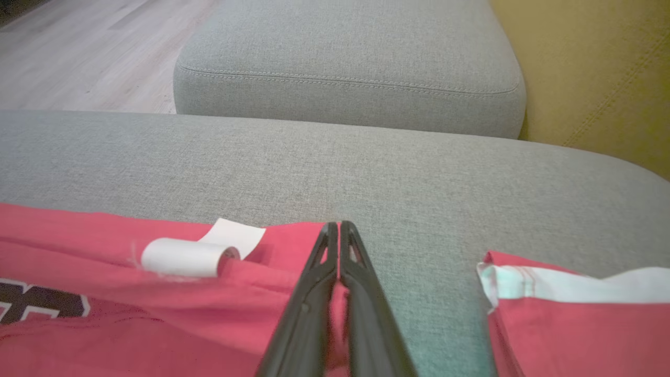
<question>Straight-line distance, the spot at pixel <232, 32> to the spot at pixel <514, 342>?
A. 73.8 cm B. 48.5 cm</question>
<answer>B.</answer>
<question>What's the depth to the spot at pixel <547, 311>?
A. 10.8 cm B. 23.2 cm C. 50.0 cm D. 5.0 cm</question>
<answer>A.</answer>
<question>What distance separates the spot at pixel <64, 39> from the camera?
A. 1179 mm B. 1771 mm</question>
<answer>A.</answer>
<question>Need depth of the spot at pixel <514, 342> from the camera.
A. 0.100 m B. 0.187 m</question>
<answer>A.</answer>
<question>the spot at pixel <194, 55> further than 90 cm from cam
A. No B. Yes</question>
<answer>A.</answer>
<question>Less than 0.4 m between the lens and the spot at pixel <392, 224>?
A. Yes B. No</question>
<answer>A.</answer>
